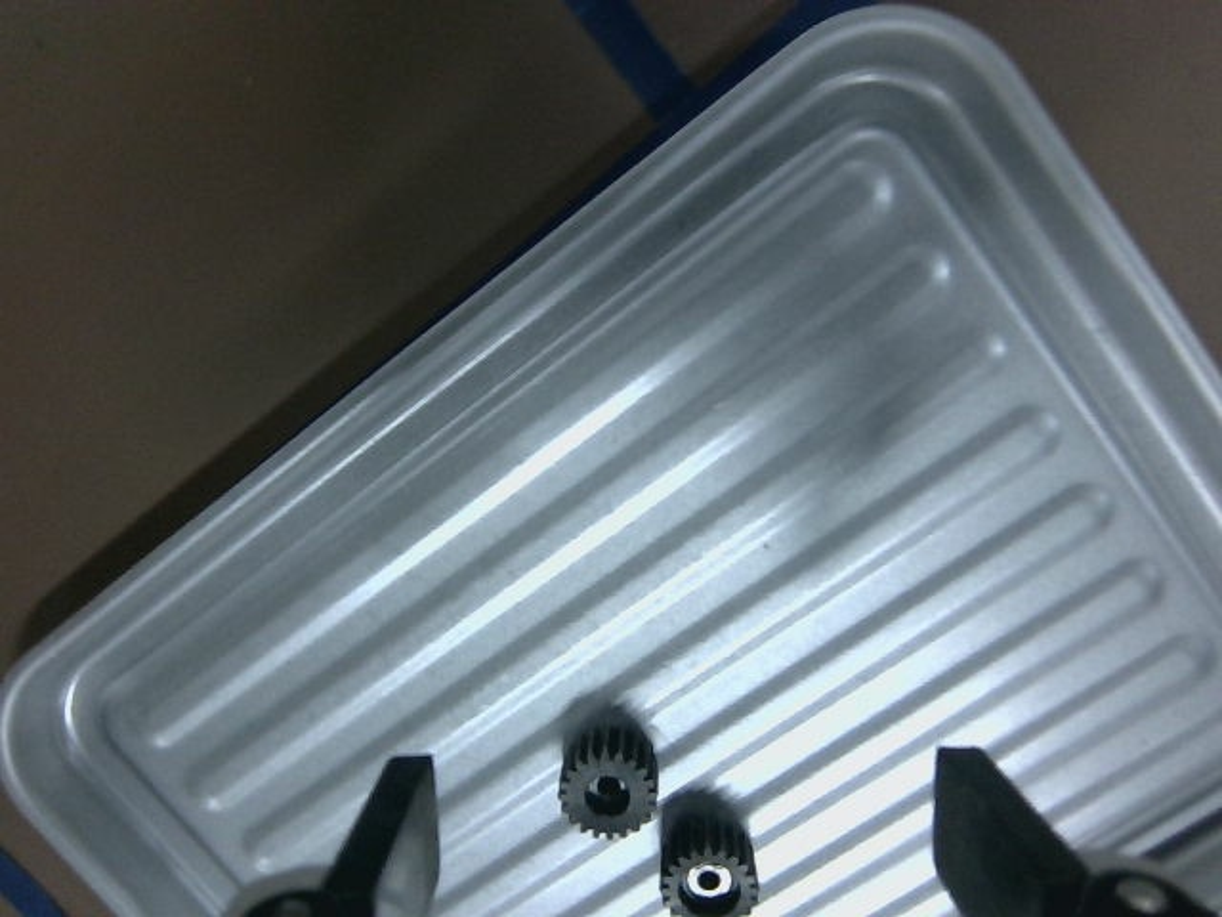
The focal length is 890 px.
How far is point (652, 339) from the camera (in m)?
0.19
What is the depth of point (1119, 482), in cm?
18.8
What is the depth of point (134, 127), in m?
0.19
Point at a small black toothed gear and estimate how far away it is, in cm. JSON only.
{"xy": [608, 774], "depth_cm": 20.3}
